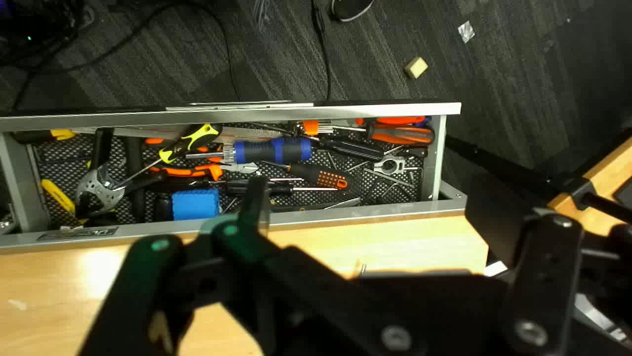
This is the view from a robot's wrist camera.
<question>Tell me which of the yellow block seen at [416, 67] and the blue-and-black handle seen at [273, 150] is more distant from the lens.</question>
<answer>yellow block</answer>
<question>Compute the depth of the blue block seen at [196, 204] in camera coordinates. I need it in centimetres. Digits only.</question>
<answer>57.1</answer>
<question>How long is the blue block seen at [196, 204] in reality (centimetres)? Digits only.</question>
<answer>7.1</answer>
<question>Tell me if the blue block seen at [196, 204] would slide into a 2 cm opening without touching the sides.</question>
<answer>nope</answer>
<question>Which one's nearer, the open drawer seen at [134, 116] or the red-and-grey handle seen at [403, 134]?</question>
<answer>open drawer</answer>
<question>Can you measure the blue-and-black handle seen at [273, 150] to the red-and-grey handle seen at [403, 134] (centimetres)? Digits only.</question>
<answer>21.5</answer>
